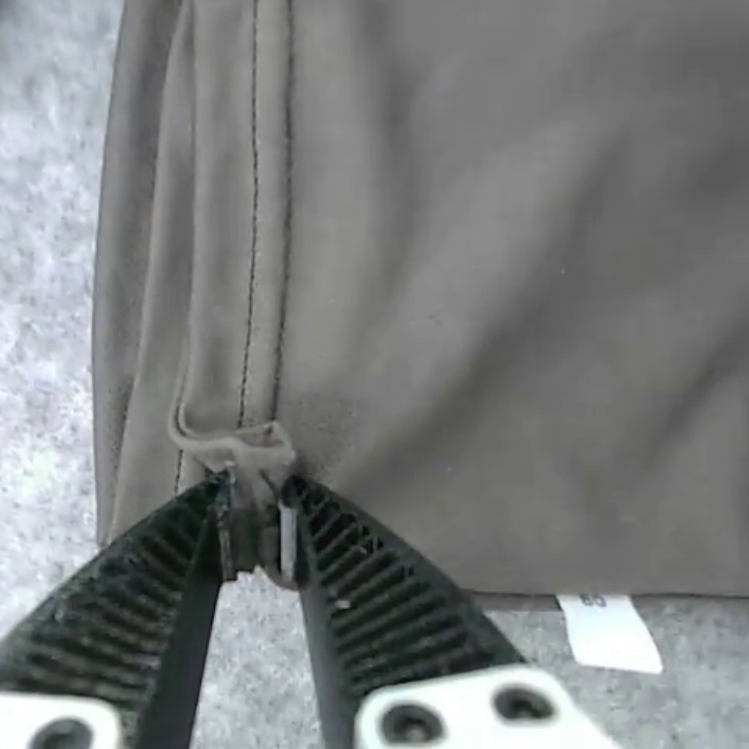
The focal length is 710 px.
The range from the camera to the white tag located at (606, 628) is 6 inches.
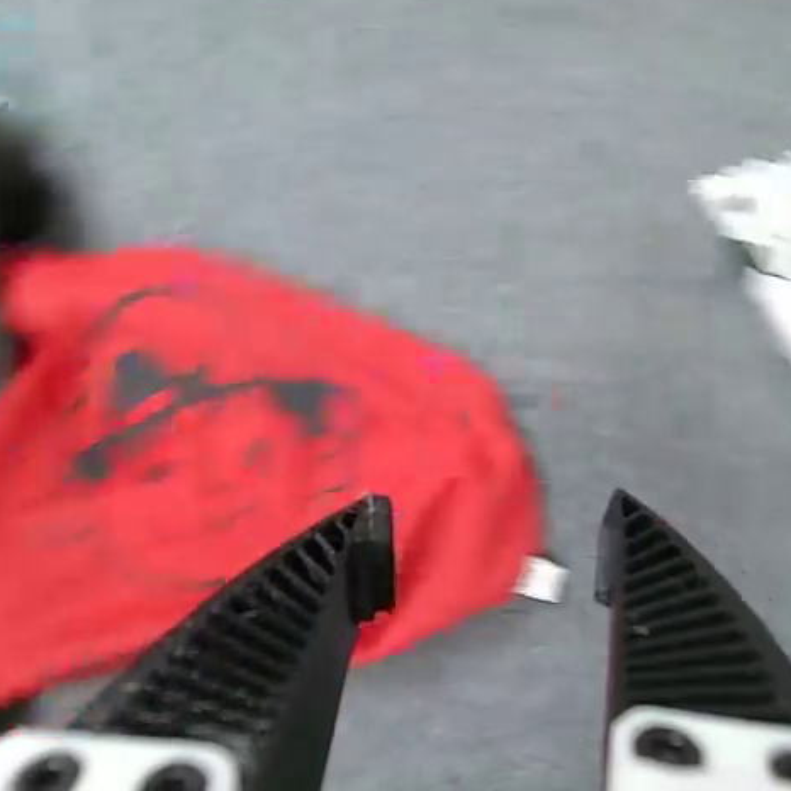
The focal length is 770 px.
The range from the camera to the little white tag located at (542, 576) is 13 inches.
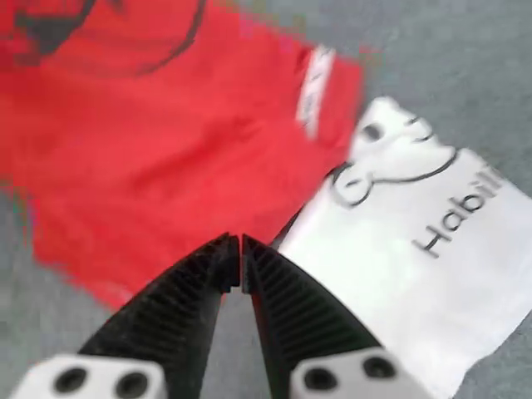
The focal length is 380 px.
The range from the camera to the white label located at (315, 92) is 9 inches.
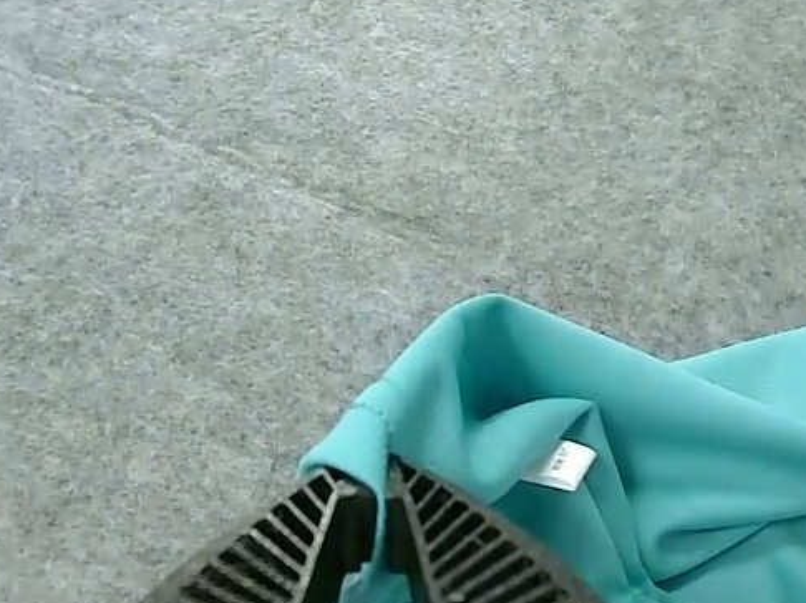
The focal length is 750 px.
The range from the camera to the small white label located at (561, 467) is 7 inches.
